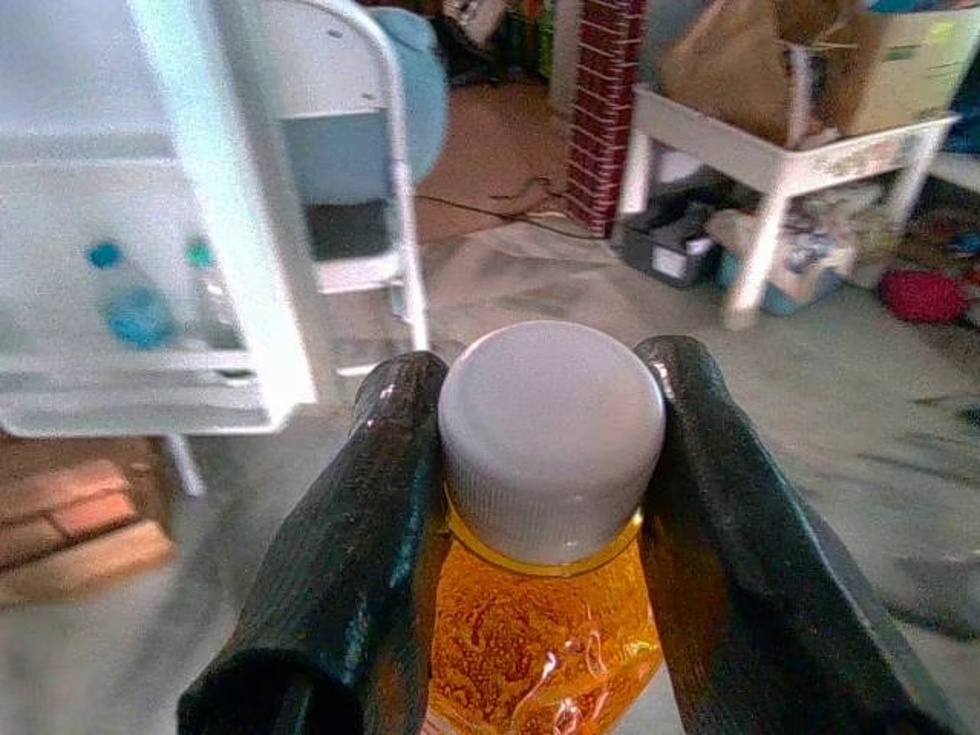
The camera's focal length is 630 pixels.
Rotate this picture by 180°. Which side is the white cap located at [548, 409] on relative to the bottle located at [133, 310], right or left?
left

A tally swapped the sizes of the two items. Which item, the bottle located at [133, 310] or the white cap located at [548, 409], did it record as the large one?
the white cap

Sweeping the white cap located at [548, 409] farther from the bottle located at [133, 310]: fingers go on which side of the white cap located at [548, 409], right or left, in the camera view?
left

